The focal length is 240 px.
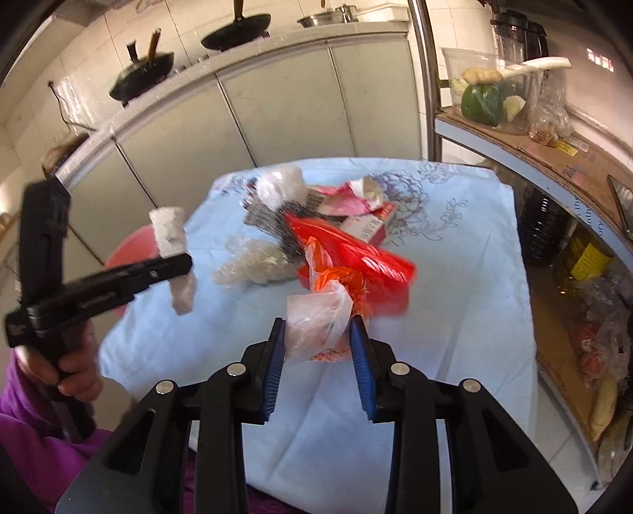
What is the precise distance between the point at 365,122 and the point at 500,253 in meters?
0.85

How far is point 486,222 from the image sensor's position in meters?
0.24

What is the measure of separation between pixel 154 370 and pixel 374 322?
0.26 m

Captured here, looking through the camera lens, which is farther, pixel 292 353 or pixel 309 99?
pixel 309 99

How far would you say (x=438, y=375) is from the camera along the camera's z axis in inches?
6.30

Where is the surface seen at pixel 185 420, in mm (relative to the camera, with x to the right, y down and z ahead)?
(-45, 54, 61)

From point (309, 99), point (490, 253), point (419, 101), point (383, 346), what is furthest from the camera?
point (419, 101)

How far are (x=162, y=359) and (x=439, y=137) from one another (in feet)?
2.14

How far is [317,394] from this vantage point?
177mm

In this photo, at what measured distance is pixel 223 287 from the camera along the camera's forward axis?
285 mm

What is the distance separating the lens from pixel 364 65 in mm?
684

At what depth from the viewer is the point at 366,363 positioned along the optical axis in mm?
81

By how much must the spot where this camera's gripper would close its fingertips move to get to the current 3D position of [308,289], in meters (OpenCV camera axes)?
(-0.010, -0.007, 0.119)

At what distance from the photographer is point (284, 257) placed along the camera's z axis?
0.805ft

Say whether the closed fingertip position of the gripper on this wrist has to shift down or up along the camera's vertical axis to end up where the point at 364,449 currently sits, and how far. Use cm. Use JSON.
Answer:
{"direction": "down", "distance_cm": 10.1}

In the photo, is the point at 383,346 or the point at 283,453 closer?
the point at 383,346

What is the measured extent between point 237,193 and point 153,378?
0.34 metres

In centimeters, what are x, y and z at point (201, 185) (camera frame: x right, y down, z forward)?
(-41.1, -26.7, 76.7)

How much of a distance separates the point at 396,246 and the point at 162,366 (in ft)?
1.01

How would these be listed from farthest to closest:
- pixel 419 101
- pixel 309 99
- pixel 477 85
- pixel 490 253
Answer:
pixel 419 101 → pixel 309 99 → pixel 477 85 → pixel 490 253

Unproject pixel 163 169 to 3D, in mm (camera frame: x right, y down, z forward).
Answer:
(-521, -311, 663)

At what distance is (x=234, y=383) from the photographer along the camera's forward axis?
0.229 ft

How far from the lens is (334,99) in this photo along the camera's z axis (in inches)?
29.41

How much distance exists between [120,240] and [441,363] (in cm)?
105.0

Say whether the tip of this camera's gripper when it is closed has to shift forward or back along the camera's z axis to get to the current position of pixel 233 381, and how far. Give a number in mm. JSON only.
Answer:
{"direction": "back", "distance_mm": 59}

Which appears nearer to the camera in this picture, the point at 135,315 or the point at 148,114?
the point at 135,315

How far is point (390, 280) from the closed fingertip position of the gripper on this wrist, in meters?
0.05
